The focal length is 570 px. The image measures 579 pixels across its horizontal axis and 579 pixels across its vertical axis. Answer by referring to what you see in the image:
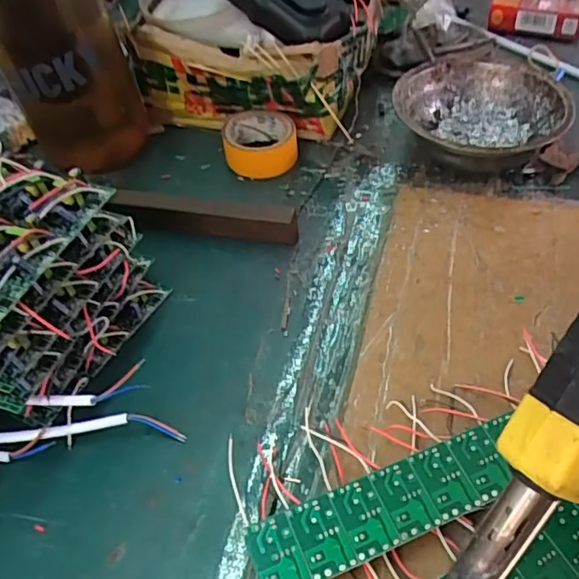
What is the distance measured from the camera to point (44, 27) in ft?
1.31

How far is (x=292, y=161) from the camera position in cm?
45.4

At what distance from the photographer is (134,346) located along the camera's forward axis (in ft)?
1.14

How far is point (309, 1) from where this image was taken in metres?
0.43

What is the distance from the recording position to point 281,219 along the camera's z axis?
0.38 metres

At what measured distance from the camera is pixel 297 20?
43.6 centimetres

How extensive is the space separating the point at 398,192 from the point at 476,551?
293mm

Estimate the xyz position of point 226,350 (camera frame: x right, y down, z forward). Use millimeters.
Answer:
(-36, 36, 337)

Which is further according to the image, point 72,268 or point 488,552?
point 72,268

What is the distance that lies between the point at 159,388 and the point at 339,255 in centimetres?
14.4

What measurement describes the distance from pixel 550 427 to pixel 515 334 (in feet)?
0.56

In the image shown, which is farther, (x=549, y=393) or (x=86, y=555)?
(x=86, y=555)

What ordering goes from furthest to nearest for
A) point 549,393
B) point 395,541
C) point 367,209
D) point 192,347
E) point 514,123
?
point 514,123 > point 367,209 > point 192,347 > point 395,541 > point 549,393

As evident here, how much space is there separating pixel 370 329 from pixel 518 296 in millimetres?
96

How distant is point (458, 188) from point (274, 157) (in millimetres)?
136

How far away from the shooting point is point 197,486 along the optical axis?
28.1 cm

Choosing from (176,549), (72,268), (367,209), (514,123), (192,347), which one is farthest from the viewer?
(514,123)

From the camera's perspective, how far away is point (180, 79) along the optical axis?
46.7 cm

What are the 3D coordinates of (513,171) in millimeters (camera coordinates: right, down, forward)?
(168, -87, 424)

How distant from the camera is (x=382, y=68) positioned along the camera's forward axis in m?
0.53

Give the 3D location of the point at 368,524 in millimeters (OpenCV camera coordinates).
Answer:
(34, 103, 241)

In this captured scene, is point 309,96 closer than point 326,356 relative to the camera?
No

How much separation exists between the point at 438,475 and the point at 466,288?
0.14 meters
